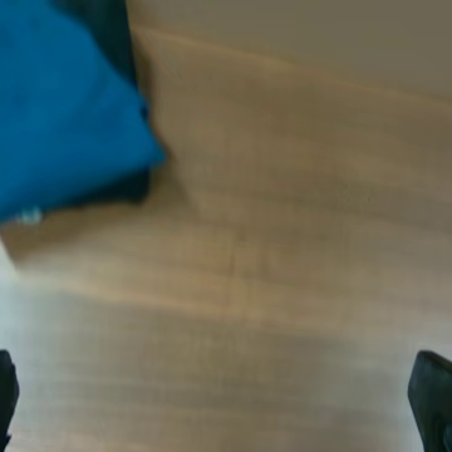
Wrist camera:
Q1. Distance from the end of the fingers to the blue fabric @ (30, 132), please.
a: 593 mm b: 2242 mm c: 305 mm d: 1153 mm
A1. c: 305 mm

